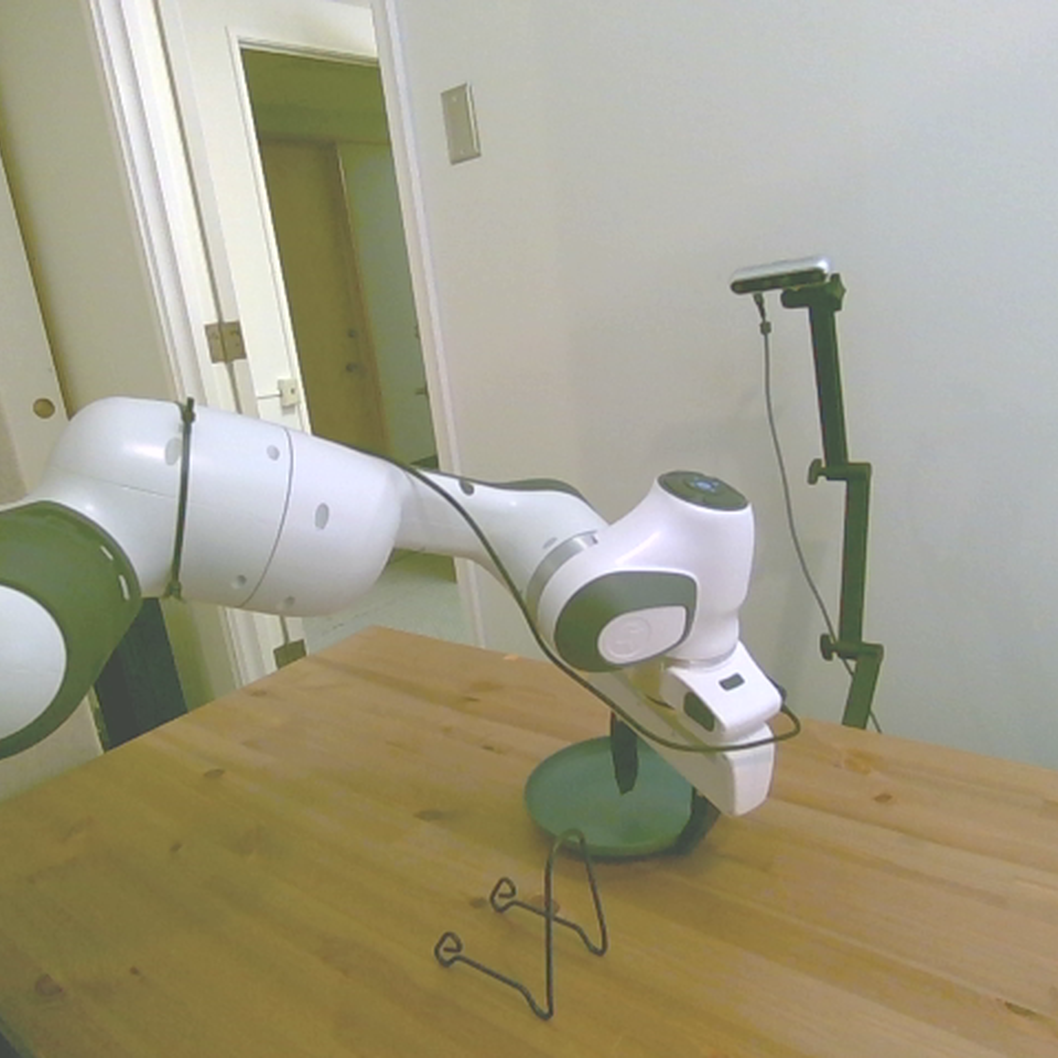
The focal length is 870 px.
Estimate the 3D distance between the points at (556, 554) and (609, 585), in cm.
5.1
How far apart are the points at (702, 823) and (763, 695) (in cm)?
14.6
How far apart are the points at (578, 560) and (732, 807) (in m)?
0.242
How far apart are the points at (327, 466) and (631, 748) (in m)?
0.459
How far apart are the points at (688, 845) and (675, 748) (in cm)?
10.0
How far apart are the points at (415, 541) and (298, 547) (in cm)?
18.0
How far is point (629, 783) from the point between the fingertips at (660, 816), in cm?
4.1
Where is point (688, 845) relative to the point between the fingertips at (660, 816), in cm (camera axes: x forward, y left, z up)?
-4.9, -1.6, -0.9
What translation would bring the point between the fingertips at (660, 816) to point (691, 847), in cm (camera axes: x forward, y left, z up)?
-4.8, -1.8, -1.1
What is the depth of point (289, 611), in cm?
48.3
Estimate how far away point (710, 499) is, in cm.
60.6
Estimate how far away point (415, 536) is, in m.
0.625
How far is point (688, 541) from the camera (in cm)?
60.5
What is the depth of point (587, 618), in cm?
58.3
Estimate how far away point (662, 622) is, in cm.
59.8
